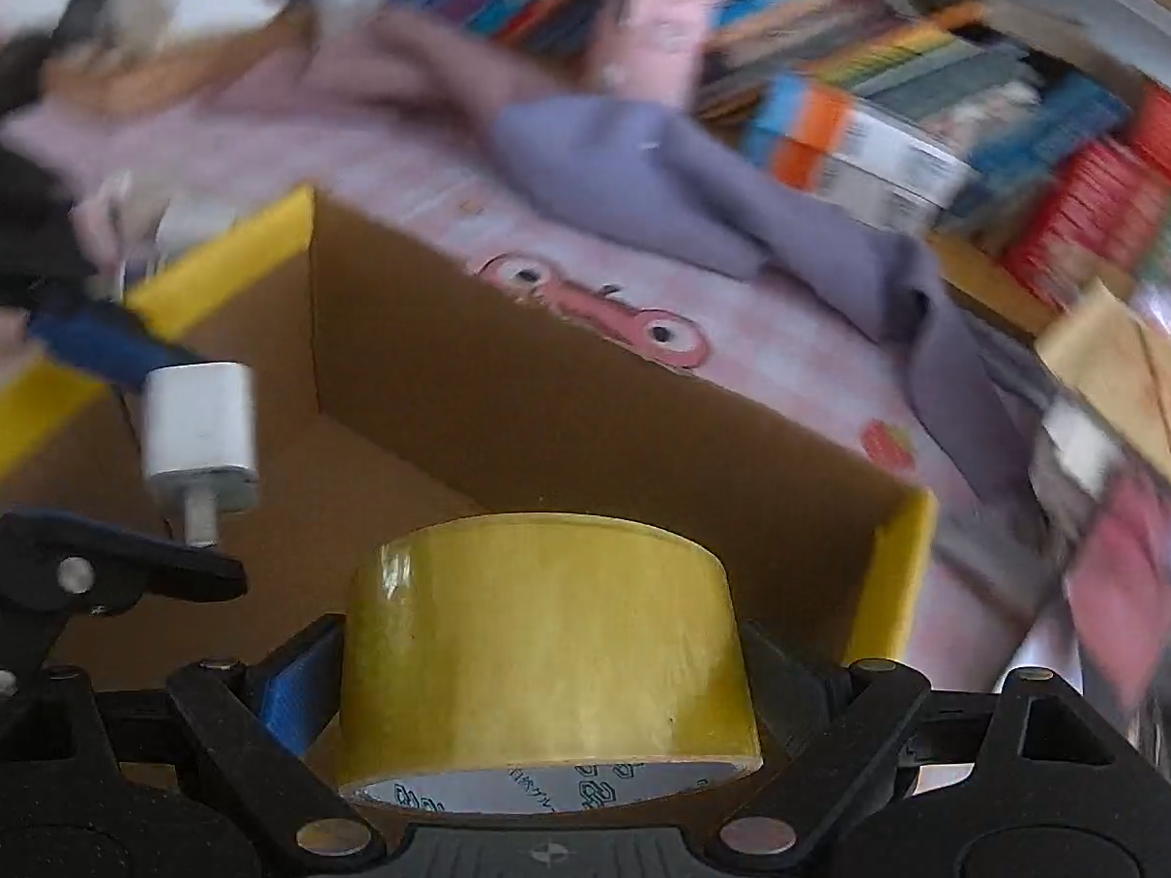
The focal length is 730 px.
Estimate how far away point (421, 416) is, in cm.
29.0
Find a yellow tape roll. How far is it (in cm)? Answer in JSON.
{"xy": [522, 659], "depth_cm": 9.9}
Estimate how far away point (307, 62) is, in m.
0.519
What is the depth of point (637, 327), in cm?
41.0
